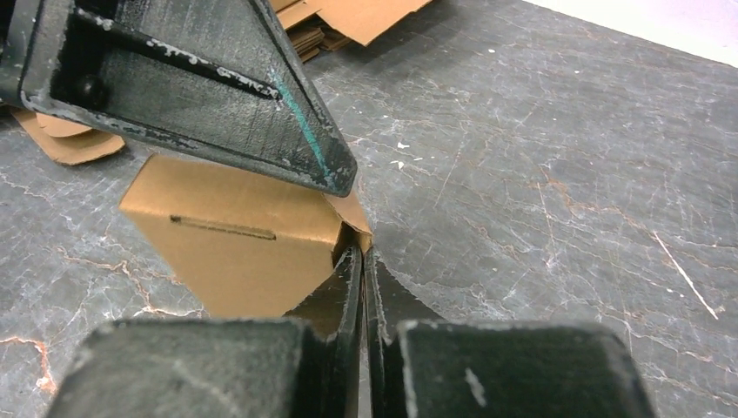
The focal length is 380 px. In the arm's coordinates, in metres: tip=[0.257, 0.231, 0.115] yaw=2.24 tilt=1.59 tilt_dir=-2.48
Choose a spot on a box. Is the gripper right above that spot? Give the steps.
Box: pixel (250, 234)
Where the gripper would land: (363, 252)
Gap right in the picture ≈ -0.040 m
Gap up in the picture ≈ -0.003 m
Picture right, in the arm's axes = (cos(yaw), sin(yaw)) = (cos(2.24), sin(2.24)) = (-0.620, 0.784)
Picture up, in the arm's axes = (-sin(yaw), cos(yaw)) = (-0.784, -0.620)
Move = gap right × picture right + gap up × picture up = -0.040 × (-0.620, 0.784) + (-0.003) × (-0.784, -0.620) = (0.027, -0.029) m
Target = tip + move = (0.257, 0.231) + (0.027, -0.029) = (0.284, 0.202) m
Distance to move = √(0.027² + (-0.029)²) = 0.040 m
Lined up (within 0.02 m)? 0.040 ≥ 0.02, so no
